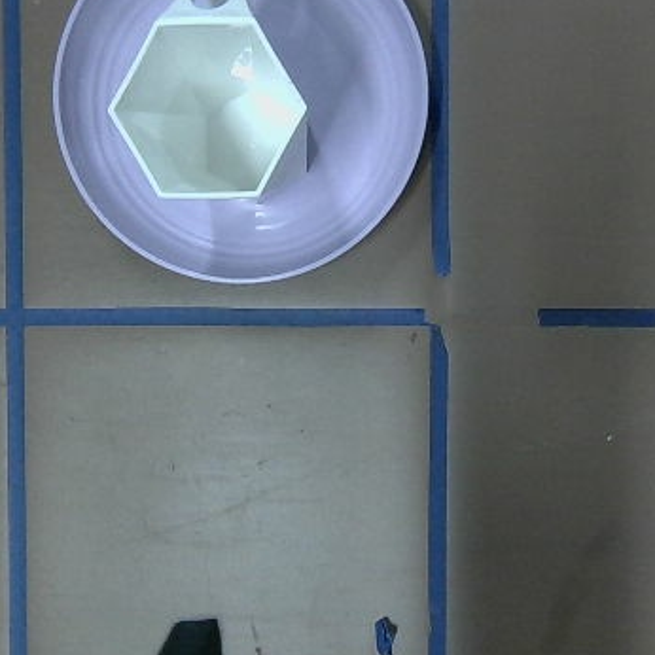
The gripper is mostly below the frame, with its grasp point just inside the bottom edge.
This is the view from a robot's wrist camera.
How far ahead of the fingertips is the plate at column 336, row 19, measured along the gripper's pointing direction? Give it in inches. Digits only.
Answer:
13.6
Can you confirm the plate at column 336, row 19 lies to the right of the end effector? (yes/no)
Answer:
no
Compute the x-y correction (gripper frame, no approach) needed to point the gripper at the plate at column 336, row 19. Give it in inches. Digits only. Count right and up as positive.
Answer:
(-2.5, 7.3)
